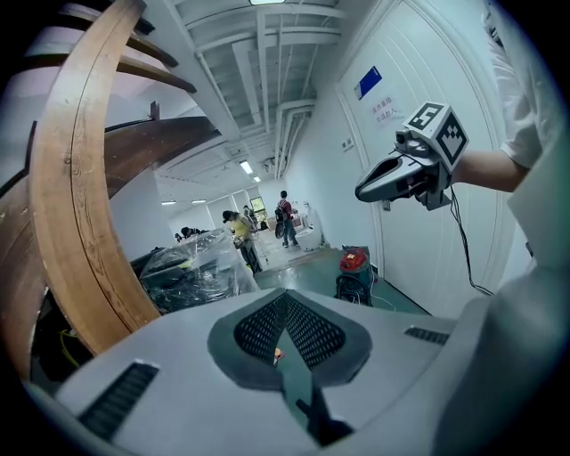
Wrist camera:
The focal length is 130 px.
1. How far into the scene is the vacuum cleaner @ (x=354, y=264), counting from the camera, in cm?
It's about 117.9 centimeters away.
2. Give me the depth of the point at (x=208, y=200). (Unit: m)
Looks like 4.560 meters.
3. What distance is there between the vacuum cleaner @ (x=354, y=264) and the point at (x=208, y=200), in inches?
Estimated: 197.4 inches.
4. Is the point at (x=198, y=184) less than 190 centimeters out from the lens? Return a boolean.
false
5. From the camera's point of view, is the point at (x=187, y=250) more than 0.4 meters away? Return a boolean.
true
